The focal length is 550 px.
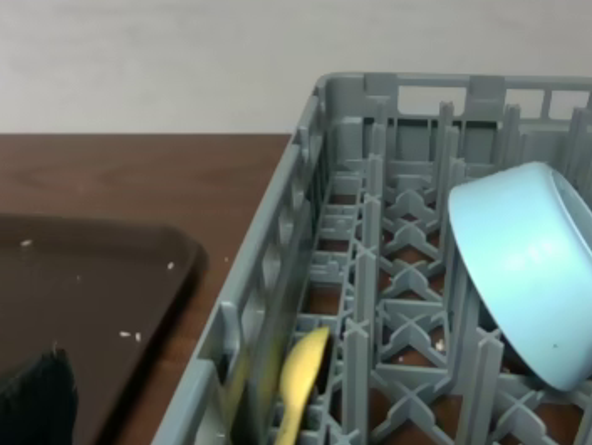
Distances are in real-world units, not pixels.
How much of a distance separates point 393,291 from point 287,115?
299 millimetres

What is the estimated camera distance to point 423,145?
505mm

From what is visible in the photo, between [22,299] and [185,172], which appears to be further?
[185,172]

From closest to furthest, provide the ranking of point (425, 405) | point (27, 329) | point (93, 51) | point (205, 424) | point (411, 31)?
1. point (205, 424)
2. point (425, 405)
3. point (27, 329)
4. point (411, 31)
5. point (93, 51)

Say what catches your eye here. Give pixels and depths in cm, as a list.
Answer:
- yellow spoon (296, 397): 27.7 cm
- light blue bowl (549, 272): 23.2 cm

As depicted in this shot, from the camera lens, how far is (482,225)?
25.1 centimetres

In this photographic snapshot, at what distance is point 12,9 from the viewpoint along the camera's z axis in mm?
567

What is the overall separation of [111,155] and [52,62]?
12.0 centimetres

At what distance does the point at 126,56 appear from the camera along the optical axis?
581 millimetres

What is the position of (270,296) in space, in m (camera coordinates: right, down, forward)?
(-0.012, 0.038, 0.287)

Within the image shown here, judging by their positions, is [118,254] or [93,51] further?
[93,51]

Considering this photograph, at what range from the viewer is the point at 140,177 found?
0.54 m

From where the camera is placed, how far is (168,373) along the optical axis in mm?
332

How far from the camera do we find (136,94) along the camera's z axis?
0.60 metres

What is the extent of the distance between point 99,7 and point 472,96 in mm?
382

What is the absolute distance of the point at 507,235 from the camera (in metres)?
0.24

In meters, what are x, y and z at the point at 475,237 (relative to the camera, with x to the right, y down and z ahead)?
(0.084, 0.007, 0.249)
